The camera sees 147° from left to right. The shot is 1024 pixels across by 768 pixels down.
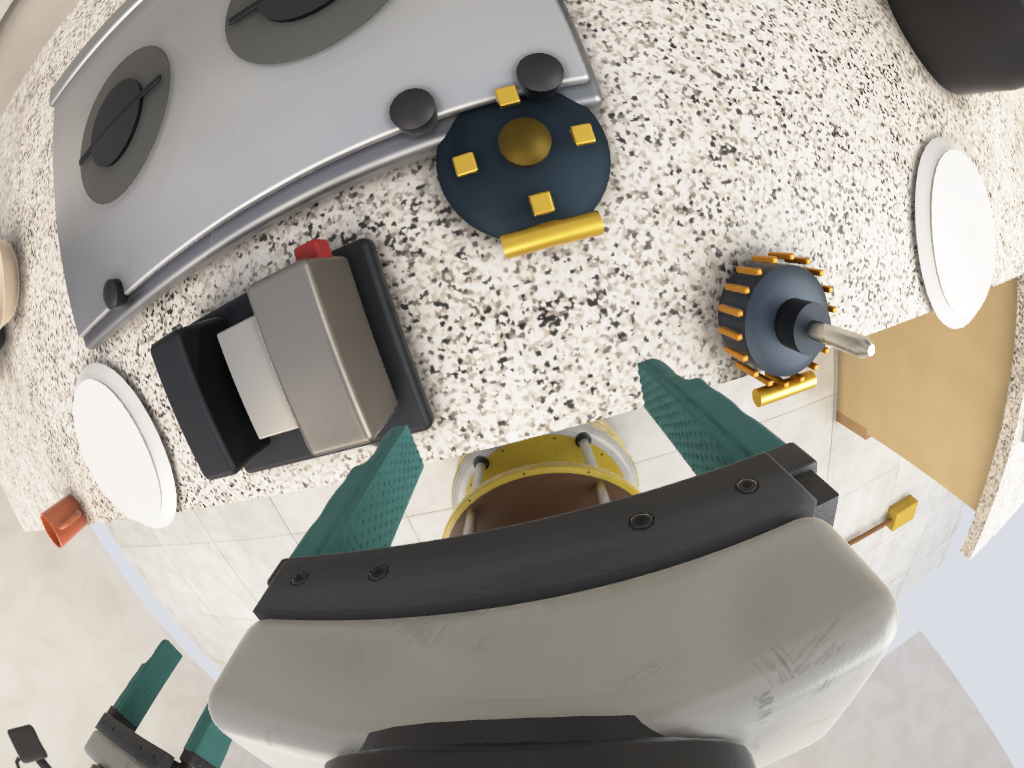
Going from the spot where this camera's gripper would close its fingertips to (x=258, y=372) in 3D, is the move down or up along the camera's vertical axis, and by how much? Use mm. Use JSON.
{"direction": "up", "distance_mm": 25}

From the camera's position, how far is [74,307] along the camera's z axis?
29.6 centimetres

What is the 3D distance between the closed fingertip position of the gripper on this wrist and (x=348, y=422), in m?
0.149

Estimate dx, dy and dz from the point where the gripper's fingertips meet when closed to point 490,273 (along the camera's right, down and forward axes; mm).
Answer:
(-25, -109, 144)

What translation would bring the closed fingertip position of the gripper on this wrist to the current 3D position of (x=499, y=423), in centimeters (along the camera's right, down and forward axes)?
(-1.8, 2.1, 18.7)

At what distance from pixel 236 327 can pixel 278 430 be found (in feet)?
0.308

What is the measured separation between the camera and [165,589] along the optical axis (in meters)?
1.773

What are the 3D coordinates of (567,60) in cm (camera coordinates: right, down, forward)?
(4.3, -25.3, 23.9)

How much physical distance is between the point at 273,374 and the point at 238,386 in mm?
43

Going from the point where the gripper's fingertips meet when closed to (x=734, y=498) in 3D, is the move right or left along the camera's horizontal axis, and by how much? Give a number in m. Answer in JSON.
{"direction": "right", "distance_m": 0.032}

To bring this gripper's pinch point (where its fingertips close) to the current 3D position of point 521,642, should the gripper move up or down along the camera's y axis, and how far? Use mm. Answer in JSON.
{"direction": "down", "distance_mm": 19}

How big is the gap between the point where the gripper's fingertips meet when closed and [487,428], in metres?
0.193

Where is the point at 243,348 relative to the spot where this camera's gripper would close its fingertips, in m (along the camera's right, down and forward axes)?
(-0.227, -0.045, 0.091)

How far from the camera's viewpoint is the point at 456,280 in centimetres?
33.1

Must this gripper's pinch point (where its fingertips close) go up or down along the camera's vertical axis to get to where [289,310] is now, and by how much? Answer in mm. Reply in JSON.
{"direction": "up", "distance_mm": 66}

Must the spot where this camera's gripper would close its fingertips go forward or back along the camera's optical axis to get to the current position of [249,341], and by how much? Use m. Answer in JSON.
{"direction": "forward", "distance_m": 0.089}

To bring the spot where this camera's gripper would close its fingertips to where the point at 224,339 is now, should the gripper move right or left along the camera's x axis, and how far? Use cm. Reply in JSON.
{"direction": "left", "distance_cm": 24.7}

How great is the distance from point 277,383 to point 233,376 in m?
0.048

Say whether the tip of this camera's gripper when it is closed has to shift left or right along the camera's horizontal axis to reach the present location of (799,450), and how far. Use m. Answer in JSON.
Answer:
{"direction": "right", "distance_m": 0.062}

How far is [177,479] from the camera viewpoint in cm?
40.9
